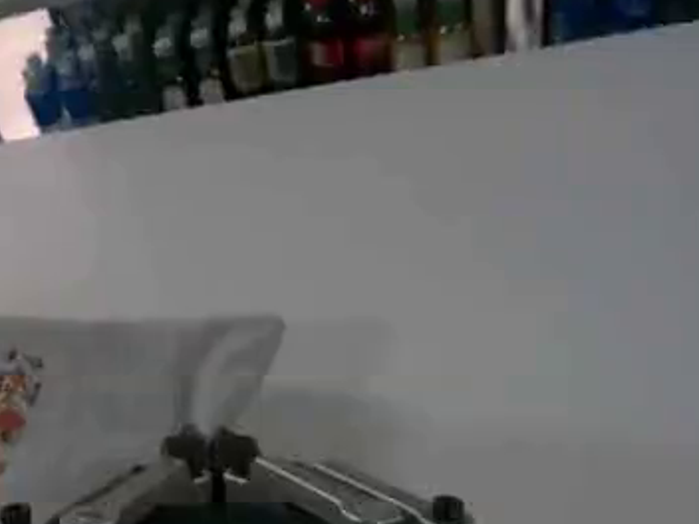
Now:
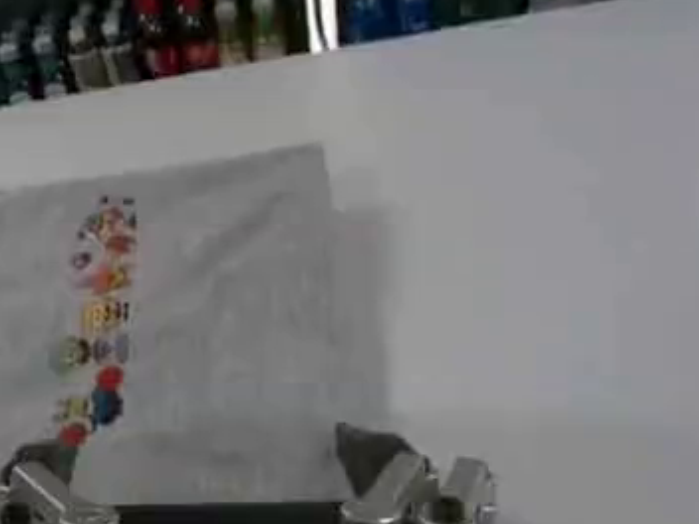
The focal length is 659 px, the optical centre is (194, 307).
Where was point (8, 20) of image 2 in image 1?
[164, 13]
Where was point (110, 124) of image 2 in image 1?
[339, 128]
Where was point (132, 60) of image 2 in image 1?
[294, 54]
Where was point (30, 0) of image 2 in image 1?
out of view
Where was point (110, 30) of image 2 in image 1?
[273, 22]
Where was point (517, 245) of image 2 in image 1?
out of view
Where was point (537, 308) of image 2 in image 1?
out of view
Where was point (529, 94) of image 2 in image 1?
out of view
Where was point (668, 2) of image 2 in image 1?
out of view
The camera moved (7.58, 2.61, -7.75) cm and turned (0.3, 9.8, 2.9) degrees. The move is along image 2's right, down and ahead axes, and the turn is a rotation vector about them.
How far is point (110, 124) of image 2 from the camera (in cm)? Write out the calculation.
Same point in image 1: (339, 128)
Lens distortion: small
With the camera's turn undone = (339, 128) rotated by (-0.3, -9.8, -2.9) degrees = (215, 131)
Parallax in x = 215 - 110 = 105 px
Pixels from centre = 215 - 194 = 21 px
Depth = (focal length * move right - pixels from centre * move ahead) / parallax = (659 * 7.58 - 21 * (-7.75)) / 105 = (4995.22 - (-162.75)) / 105 = 5157.97 / 105 = 49.1 cm
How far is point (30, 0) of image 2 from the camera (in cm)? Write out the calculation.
Same point in image 1: out of view, so can't triangulate
Depth ≈ 141.2 cm
